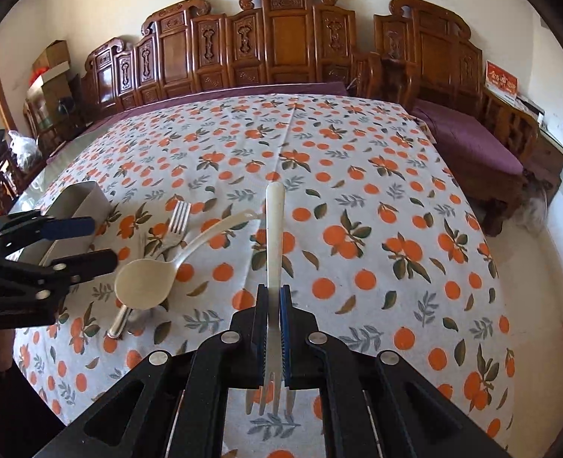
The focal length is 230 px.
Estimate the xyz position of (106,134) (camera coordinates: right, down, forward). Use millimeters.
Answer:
(-608, -338, 589)

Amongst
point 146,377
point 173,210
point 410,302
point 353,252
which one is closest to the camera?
point 146,377

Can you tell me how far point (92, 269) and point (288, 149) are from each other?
1.054 ft

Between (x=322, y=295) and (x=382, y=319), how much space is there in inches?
2.32

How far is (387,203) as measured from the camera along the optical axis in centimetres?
26.9

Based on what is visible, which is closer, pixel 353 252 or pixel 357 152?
pixel 353 252

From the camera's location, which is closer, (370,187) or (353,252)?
(353,252)

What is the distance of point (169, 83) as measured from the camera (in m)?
1.137

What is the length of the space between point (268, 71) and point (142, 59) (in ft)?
3.007

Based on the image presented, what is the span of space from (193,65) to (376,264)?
4.795ft

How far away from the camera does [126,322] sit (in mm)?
181

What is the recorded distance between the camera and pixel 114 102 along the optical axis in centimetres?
122.6

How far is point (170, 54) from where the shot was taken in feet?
3.333

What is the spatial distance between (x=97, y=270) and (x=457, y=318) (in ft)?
1.012

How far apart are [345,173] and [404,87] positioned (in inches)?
24.92

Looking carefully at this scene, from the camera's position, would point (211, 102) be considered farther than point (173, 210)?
Yes

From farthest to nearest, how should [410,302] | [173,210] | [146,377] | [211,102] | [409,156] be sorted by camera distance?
1. [211,102]
2. [409,156]
3. [173,210]
4. [410,302]
5. [146,377]

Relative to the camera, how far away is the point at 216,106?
21.97 inches

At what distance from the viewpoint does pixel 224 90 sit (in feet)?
3.507

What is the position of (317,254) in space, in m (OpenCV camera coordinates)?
(0.035, 0.025, 0.226)

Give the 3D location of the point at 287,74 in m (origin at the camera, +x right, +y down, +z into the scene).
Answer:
(0.037, -0.833, 1.044)

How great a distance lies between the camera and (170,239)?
249mm

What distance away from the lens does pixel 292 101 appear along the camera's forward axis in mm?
533
